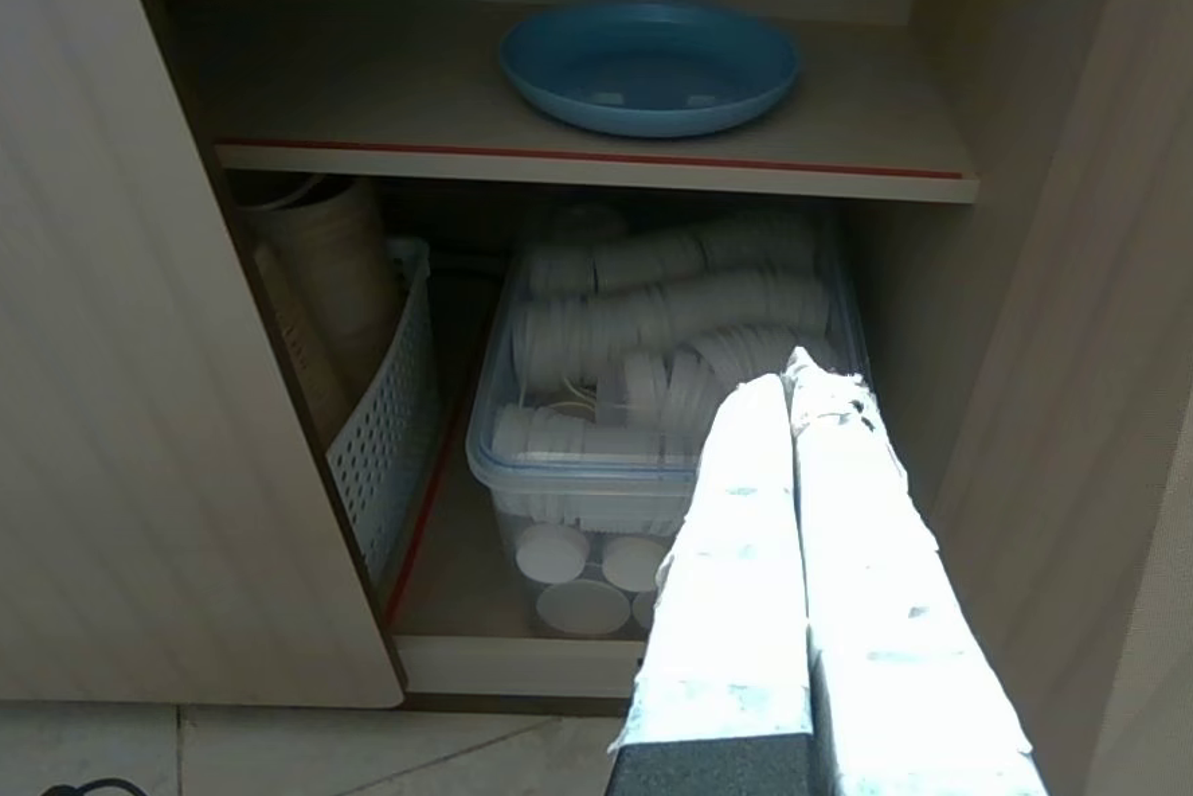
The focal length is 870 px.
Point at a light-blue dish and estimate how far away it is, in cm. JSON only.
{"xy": [645, 69], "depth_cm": 62.4}
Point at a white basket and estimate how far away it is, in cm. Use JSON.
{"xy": [383, 445], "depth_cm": 74.0}
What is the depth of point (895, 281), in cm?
69.1
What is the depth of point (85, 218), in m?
0.405
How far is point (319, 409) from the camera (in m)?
0.656
